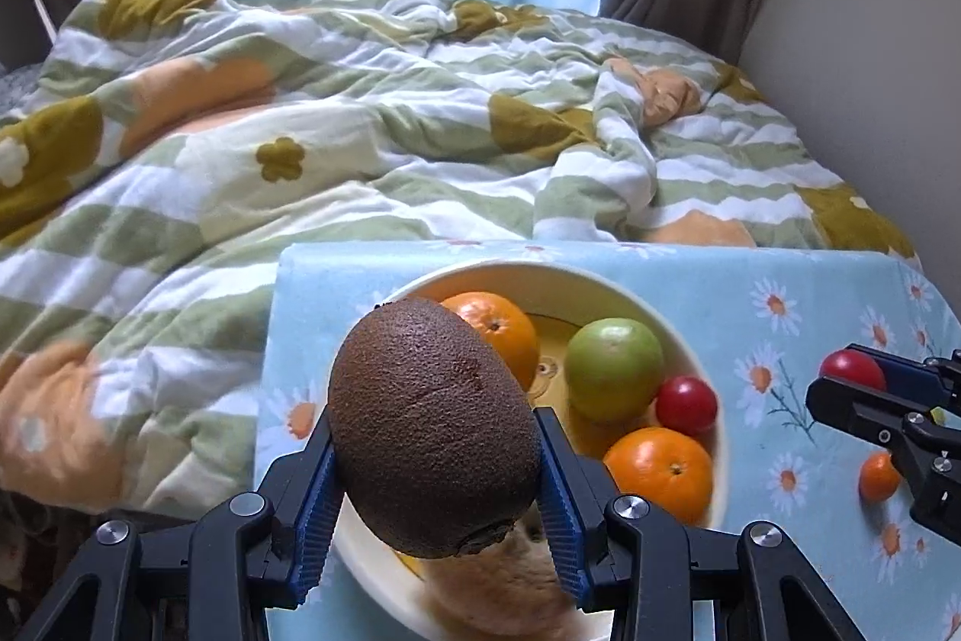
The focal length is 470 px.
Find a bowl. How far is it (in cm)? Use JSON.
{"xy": [560, 300], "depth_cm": 25.5}
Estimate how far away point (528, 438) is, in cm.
10.0
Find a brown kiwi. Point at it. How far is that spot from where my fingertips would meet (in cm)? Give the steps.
Where the fingertips would meet: pixel (439, 419), depth ≈ 13.1 cm
Brown kiwi: pixel (433, 427), depth ≈ 9.3 cm
Ahead = object depth − fingertip depth = 9.3 − 13.1 = -3.8 cm
Right of the fingertips ≈ -0.1 cm
Down from the fingertips ≈ -0.8 cm
Distance = √(ahead² + right² + down²) = √((-3.8)² + (-0.1)² + (-0.8)²) = 3.9 cm
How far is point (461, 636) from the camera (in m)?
0.143
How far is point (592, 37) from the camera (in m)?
0.912
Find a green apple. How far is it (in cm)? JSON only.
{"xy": [615, 358], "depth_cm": 20.2}
